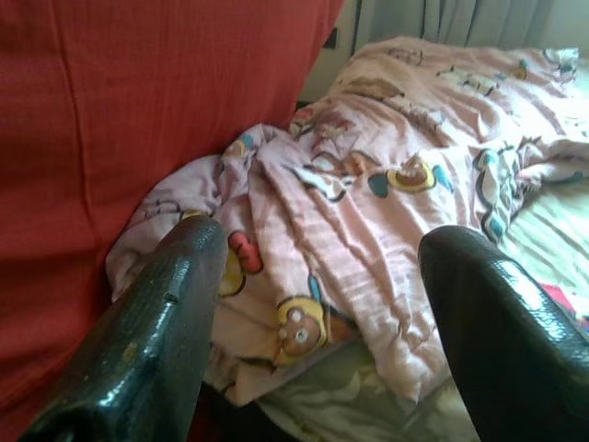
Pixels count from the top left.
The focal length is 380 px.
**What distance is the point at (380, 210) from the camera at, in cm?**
The point at (380, 210) sits about 54.1 centimetres away.

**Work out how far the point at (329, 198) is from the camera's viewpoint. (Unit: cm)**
It's about 51.6 centimetres away.

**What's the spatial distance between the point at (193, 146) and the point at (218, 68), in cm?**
About 12.7 centimetres apart.

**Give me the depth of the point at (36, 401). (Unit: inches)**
Approximately 15.4 inches.

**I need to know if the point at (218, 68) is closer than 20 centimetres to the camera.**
no

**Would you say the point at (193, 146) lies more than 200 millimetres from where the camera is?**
yes

